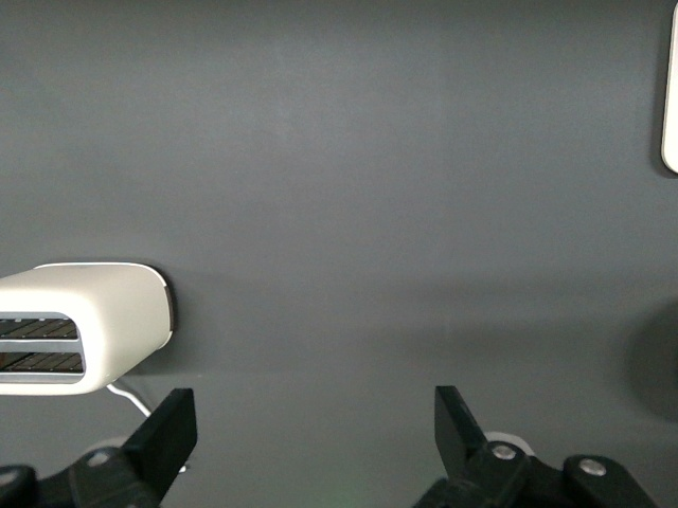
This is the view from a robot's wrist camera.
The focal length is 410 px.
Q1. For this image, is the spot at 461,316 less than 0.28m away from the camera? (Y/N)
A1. N.

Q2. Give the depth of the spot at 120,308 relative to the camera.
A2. Roughly 494mm.

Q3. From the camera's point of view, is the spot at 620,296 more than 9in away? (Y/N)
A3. Y.

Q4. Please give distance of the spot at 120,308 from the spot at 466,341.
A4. Roughly 455mm.

